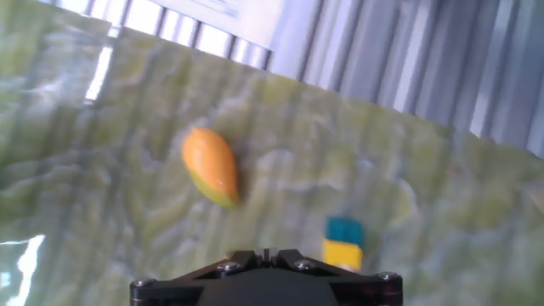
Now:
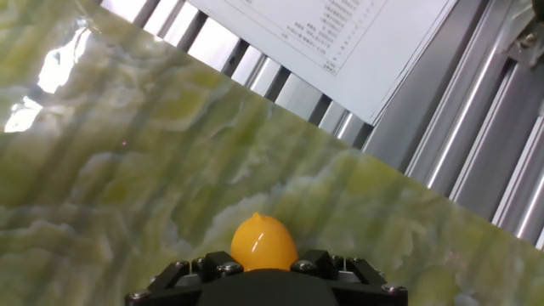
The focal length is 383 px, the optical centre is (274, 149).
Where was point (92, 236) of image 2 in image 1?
[93, 169]
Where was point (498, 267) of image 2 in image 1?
[382, 133]
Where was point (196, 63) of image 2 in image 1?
[134, 32]
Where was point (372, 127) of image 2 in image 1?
[272, 51]
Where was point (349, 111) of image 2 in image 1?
[253, 43]
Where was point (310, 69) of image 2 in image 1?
[219, 17]
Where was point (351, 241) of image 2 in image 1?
[274, 138]
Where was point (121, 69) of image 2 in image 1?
[83, 49]
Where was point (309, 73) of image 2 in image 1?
[217, 20]
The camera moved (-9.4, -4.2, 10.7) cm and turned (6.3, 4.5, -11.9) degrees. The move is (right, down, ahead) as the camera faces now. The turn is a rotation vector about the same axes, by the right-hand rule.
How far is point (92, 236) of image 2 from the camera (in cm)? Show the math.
Same point in image 1: (93, 169)
Lens distortion: small
Without the rotation = (93, 169) rotated by (-6.3, -4.5, 11.9) degrees = (49, 170)
Shift in y = 170 - 236 = -66 px
Pixels from centre = 170 - 149 = 21 px
Depth = (focal length * move down - pixels from centre * move ahead) / shift = (383 * (-4.2) - 21 * 10.7) / (-66) = (-1608.6 - 224.7) / (-66) = -1833.3 / (-66) = 27.8 cm
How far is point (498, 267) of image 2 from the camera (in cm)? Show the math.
Same point in image 1: (382, 133)
Lens distortion: small
Without the rotation = (382, 133) rotated by (-6.3, -4.5, 11.9) degrees = (347, 194)
Shift in x = 347 - 498 = -151 px
Pixels from centre = 347 - 274 = 73 px
Depth = (focal length * move right - pixels from centre * move ahead) / shift = (383 * (-9.4) - 73 * 10.7) / (-151) = (-3600.2 - 781.1) / (-151) = -4381.3 / (-151) = 29.0 cm
